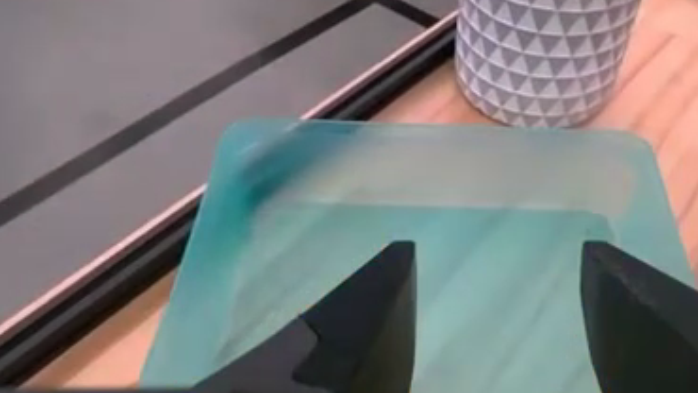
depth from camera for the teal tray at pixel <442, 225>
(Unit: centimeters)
39.4 cm

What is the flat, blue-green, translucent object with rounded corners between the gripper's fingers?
A teal plastic tray or shallow container

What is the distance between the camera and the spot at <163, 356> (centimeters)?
29.0 cm

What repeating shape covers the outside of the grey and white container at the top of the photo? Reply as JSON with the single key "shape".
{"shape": "triangle"}

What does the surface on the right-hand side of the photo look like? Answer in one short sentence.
It looks like light, pinkish-brown wood with visible grain.

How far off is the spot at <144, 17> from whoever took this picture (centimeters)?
212.3 cm

